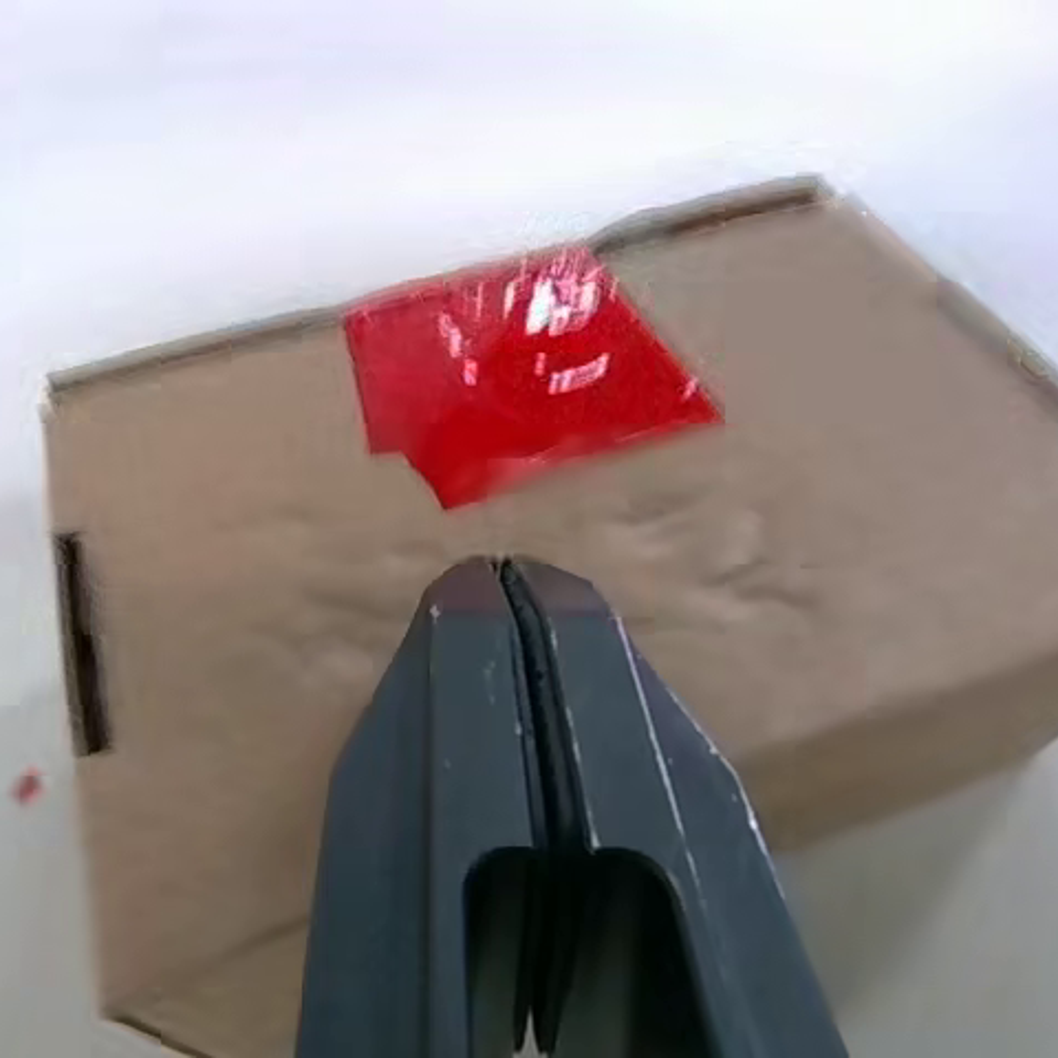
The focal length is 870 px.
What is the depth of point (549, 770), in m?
0.065
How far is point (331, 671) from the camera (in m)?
0.103
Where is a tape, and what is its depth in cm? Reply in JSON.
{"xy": [521, 382], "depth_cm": 12.7}
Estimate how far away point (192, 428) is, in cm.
12.5
